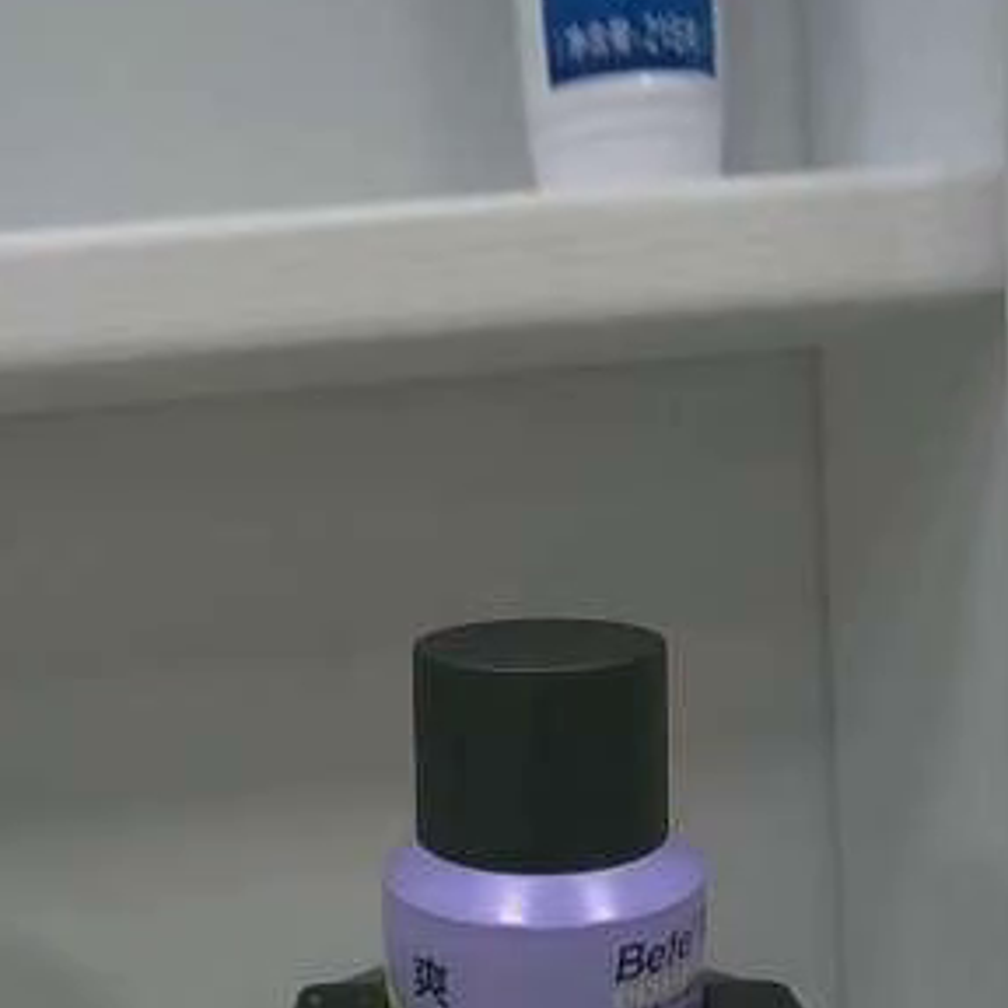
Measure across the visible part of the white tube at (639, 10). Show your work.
Actual size: about 3.2 cm
Edge pixels: (521, 15), (717, 7)
Apparent size = sqrt((717 - 521)^2 + (15 - 7)^2) = 196 px
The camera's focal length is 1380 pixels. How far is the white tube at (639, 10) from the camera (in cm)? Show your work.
Distance from the camera = focal length * actual size / apparent size = 1380 * 3.2 / 196 = 22.5 cm
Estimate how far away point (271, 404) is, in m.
0.278
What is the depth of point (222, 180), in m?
0.267
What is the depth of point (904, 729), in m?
0.246
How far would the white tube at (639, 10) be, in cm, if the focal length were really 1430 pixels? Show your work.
Distance from the camera = focal length * actual size / apparent size = 1430 * 3.2 / 196 = 23.3 cm
